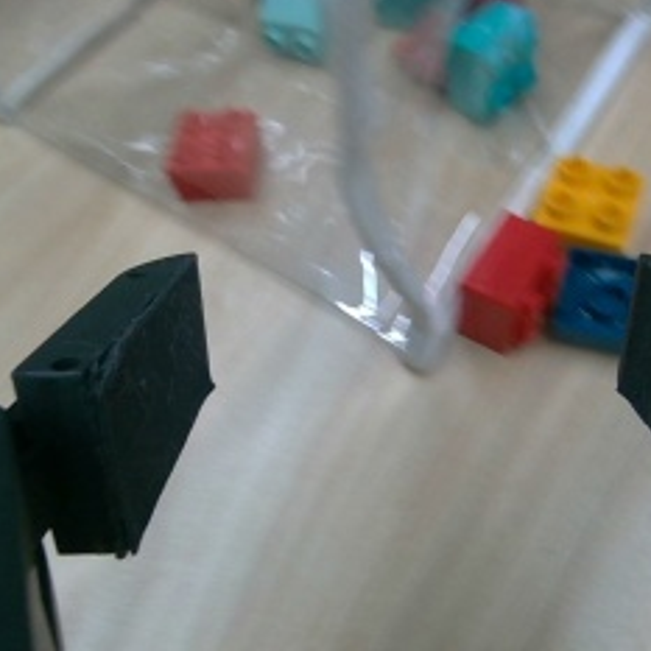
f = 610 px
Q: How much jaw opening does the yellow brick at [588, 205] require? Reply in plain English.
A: 1.2 inches
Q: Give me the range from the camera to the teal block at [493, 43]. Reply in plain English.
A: Maybe 8.9 inches.
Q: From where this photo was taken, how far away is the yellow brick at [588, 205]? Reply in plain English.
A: Close to 8.1 inches.
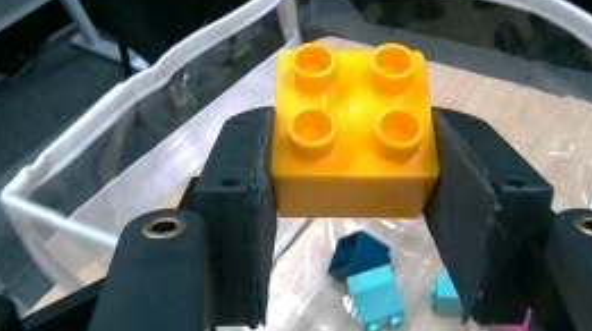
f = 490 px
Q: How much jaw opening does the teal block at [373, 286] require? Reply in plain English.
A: 1.2 inches
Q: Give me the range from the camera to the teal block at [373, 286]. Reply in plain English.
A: Maybe 13.2 inches.
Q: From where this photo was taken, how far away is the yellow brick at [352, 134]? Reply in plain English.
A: Close to 4.2 inches.
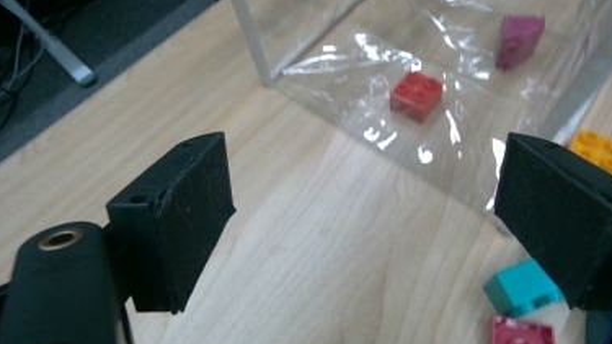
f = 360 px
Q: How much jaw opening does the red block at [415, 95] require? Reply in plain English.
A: 1.4 inches
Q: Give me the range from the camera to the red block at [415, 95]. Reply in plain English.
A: Maybe 11.2 inches.
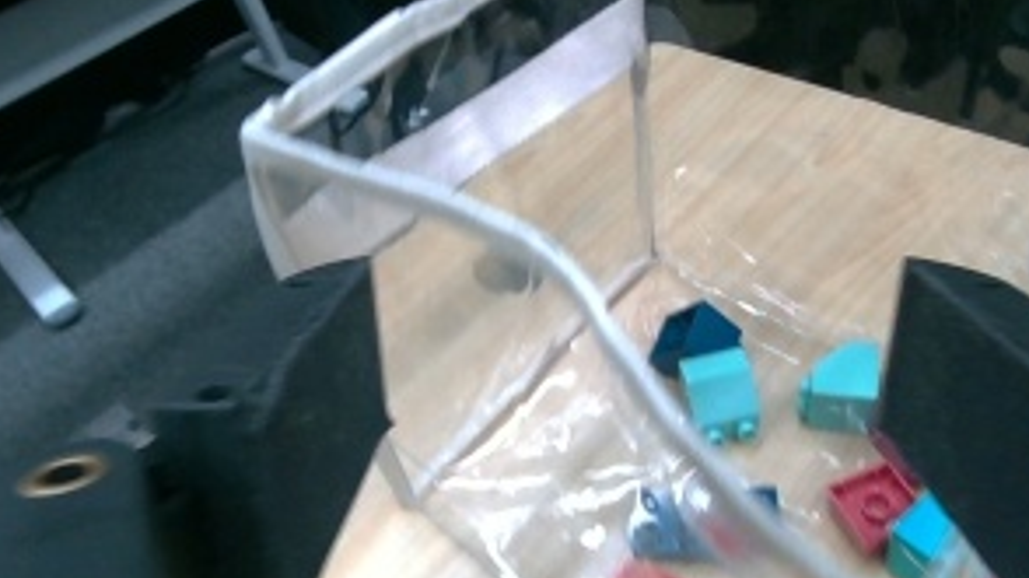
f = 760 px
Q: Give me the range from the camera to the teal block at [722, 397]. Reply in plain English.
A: Maybe 13.9 inches.
